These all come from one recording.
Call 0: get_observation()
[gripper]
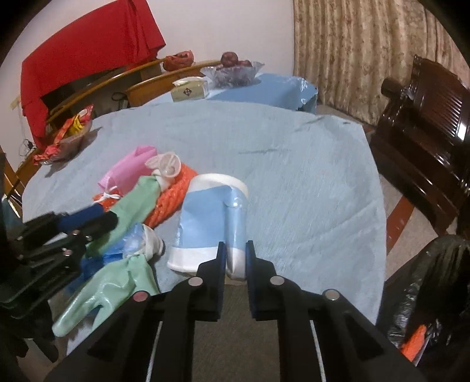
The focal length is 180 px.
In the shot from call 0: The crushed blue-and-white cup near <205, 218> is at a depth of 5.4 in.
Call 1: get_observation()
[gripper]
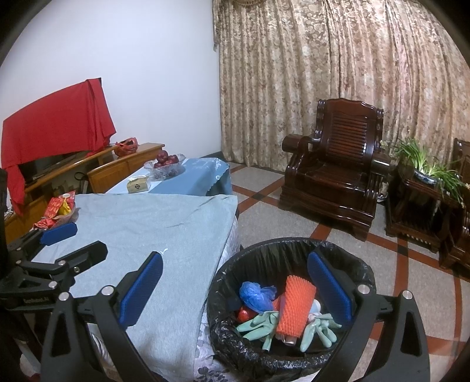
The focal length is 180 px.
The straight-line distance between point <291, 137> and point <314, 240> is 42.4 in.
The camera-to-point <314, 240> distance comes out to 16.9 in.
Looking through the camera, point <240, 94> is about 88.1 in away.
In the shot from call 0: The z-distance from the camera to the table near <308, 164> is 9.4 in.
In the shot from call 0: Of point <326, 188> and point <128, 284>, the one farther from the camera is point <326, 188>.
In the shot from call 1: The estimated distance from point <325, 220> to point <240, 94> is 79.0 in.
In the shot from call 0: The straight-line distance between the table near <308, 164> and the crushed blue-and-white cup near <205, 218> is 6.9 in.
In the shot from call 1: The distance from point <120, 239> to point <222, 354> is 19.6 in.
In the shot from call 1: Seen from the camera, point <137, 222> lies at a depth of 24.0 in.
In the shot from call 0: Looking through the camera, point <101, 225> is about 4.9 in away.
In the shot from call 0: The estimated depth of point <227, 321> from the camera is 4.9 in.
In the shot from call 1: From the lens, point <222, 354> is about 8.5 in away.
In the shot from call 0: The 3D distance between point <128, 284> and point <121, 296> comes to 0.6 in.
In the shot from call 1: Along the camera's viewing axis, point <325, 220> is 52.8 in out.
